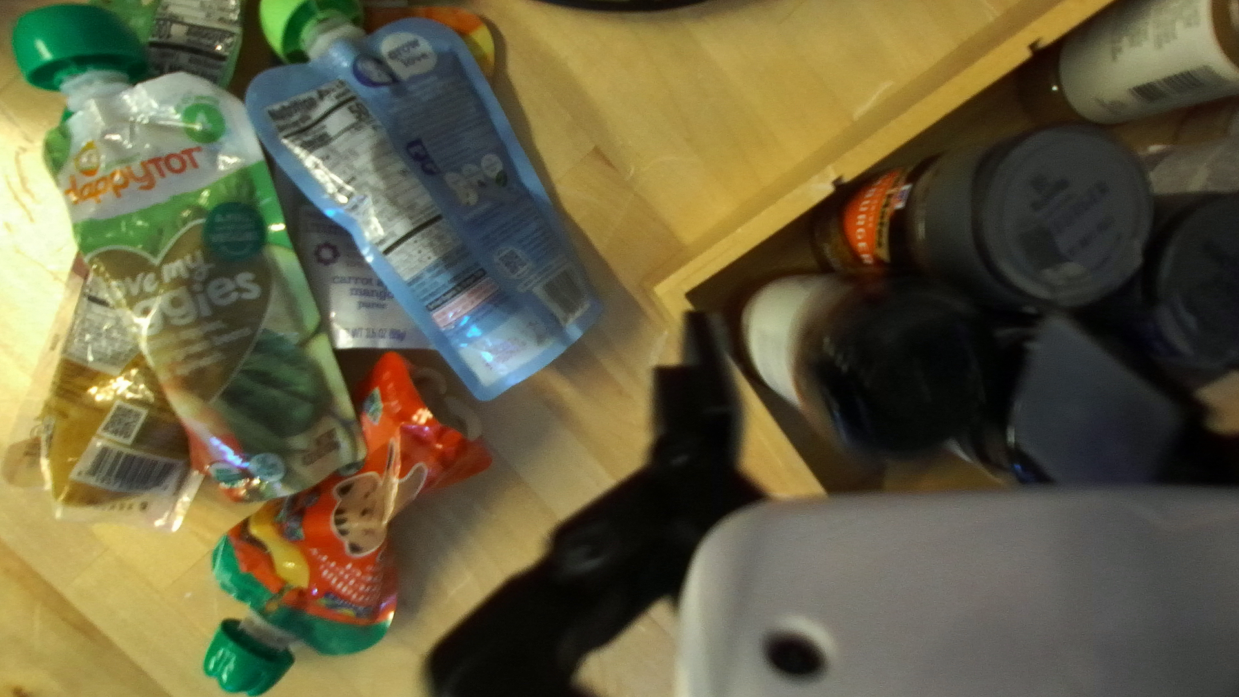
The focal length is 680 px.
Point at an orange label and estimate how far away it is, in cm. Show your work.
Pixel: (873, 222)
Edge pixels: (859, 260), (883, 174)
Span in the image = √((883 - 859)² + (260 - 174)²) = 89 px
Physical span ≈ 2.7 cm
Distance from the camera = focal length × physical span / span in the image = 680 × 2.7 / 89 = 20.6 cm
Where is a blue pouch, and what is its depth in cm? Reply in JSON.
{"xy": [439, 207], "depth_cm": 22.6}
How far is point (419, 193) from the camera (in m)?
0.223
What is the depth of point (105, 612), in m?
0.275
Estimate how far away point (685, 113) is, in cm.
26.6
